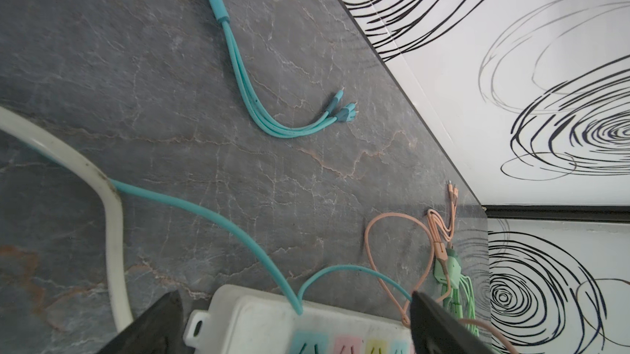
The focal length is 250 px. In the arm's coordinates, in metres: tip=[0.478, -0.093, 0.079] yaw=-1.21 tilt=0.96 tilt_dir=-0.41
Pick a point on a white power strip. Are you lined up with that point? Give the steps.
White power strip: pixel (251, 330)
Where the gripper would land, going straight down: (210, 266)
Gap right in the image ≈ 0.009 m
Gap up in the image ≈ -0.026 m
Image right, in the arm's axes = (cos(yaw), sin(yaw)) = (cos(-1.21), sin(-1.21)) = (0.353, -0.936)
Image up, in the arm's axes = (-sin(yaw), cos(yaw)) = (0.936, 0.353)
Move = gap right · image right + gap up · image up = 0.009 · (0.353, -0.936) + (-0.026) · (0.936, 0.353) = (-0.021, -0.018) m
Goal = tip + move = (0.478, -0.093) + (-0.021, -0.018) = (0.457, -0.111) m
Length of the move = √((-0.021)² + (-0.018)²) = 0.028 m
Lined up (within 0.02 m)? 0.028 ≥ 0.02, so no
